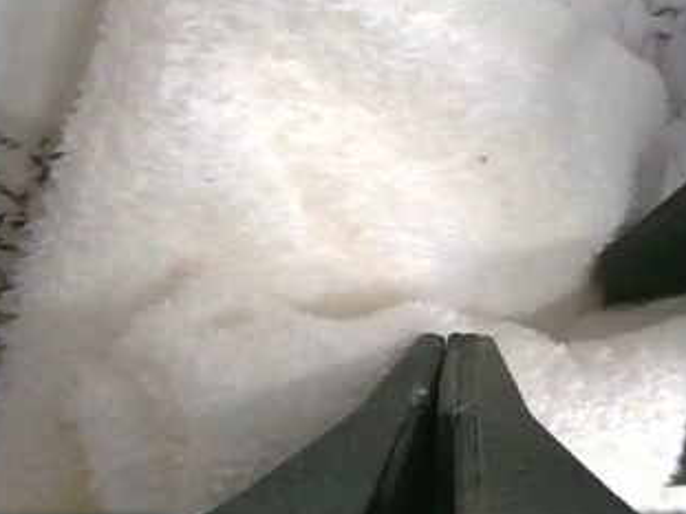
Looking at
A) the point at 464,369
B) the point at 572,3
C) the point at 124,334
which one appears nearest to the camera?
the point at 464,369

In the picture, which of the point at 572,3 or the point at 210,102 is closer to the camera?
the point at 210,102

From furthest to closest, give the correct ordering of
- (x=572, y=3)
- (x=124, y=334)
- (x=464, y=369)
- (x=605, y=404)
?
1. (x=572, y=3)
2. (x=605, y=404)
3. (x=124, y=334)
4. (x=464, y=369)

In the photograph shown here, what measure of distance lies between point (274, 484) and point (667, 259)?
0.442 feet

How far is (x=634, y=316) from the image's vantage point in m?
0.199

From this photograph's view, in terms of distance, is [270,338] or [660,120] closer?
[270,338]

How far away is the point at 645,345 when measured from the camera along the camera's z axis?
7.33 inches

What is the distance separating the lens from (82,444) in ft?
0.485

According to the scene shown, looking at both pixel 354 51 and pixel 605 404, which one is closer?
pixel 354 51

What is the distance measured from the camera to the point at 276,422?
146mm

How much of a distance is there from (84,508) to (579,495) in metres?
0.091

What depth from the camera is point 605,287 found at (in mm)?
201

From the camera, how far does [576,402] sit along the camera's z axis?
0.175 meters

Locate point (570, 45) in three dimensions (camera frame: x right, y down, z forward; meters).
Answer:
(0.046, -0.043, 0.188)

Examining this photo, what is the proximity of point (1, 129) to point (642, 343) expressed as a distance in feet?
0.401

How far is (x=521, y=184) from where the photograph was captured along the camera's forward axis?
0.186 metres

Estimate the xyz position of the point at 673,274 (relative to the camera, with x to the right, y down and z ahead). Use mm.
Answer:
(73, 4, 202)

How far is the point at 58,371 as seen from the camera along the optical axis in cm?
14.5

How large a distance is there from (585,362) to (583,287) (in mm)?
26

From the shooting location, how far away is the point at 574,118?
19.4 centimetres

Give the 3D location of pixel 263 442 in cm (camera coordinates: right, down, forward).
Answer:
(-1.1, 2.7, 14.5)

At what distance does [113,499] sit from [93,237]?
0.038m

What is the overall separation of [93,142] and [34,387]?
36 mm
